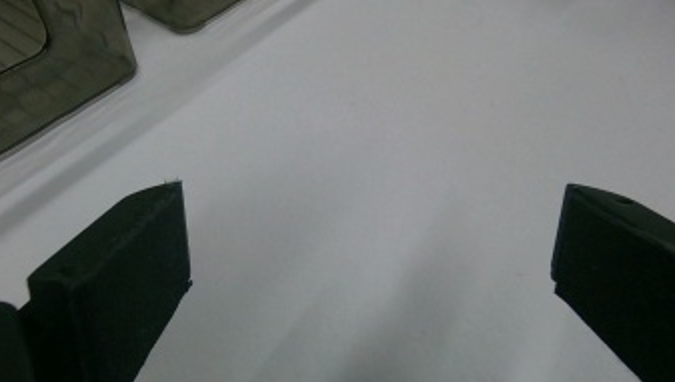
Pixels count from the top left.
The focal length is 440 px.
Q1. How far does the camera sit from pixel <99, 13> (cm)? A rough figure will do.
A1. 17 cm

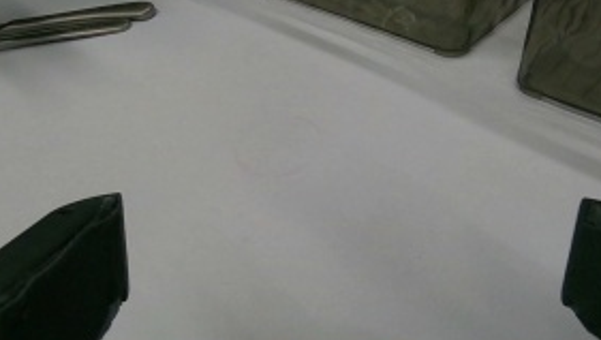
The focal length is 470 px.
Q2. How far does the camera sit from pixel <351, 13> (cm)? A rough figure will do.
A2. 27 cm

